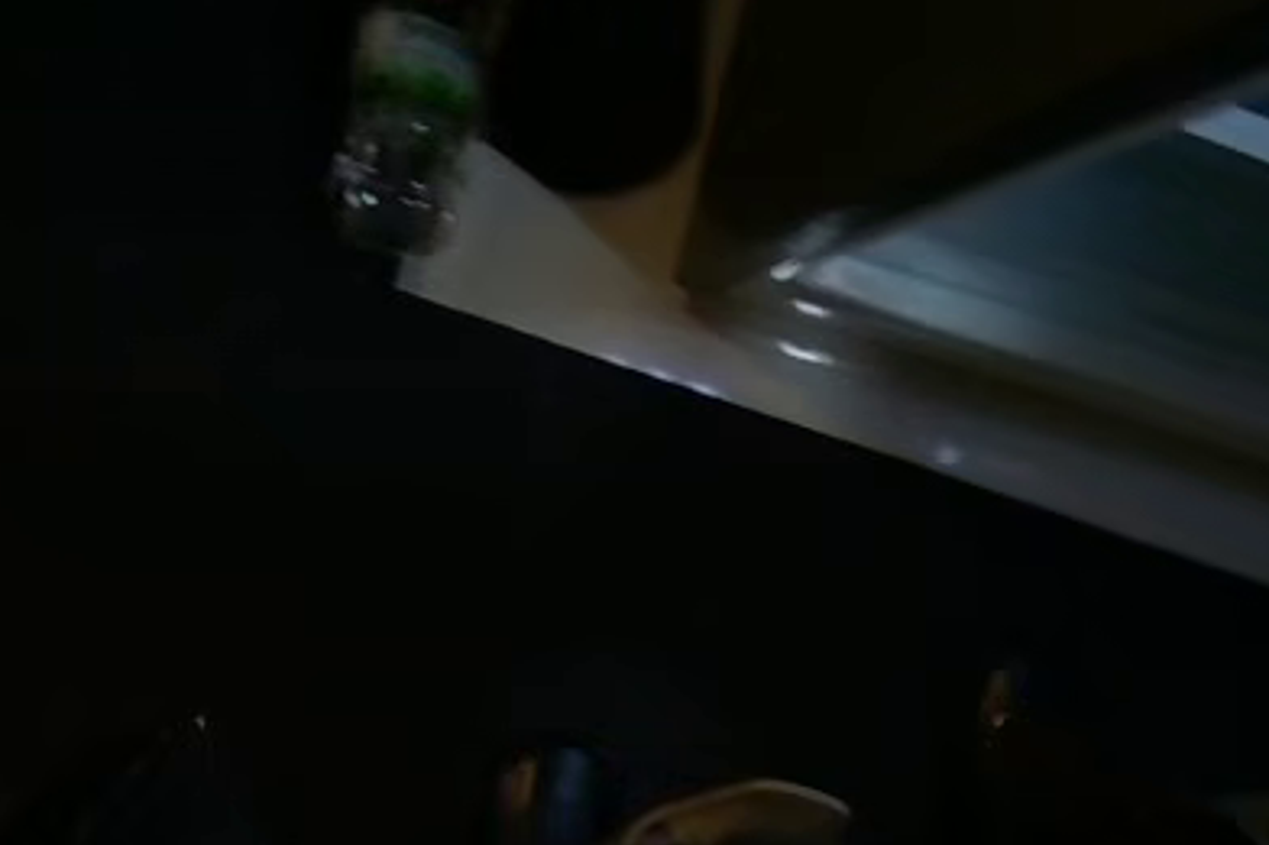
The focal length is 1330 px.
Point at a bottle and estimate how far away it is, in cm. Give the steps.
Pixel: (415, 118)
Endpoints: (359, 33), (480, 57)
Apparent size = sqrt((480 - 359)^2 + (57 - 33)^2) = 123 px
Real size: about 4.8 cm
Depth = focal length * real size / apparent size = 1330 * 4.8 / 123 = 51.9 cm
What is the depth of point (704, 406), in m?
0.62
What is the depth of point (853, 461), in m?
0.64
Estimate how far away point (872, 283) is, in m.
0.54
